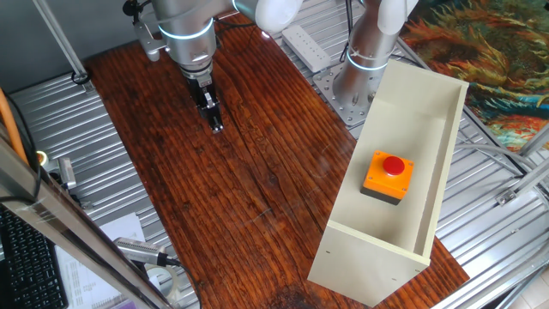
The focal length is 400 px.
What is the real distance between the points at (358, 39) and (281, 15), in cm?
44.3
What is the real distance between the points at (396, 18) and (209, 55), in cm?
47.8
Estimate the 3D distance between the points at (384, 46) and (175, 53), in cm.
56.7
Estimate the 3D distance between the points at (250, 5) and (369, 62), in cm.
52.8
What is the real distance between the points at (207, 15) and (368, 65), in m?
0.550
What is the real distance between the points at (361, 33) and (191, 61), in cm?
48.8
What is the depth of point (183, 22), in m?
0.676
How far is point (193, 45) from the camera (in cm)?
72.6
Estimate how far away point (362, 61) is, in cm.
109.2
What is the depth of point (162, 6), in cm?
65.0
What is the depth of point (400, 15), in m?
0.952
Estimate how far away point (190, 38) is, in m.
0.712
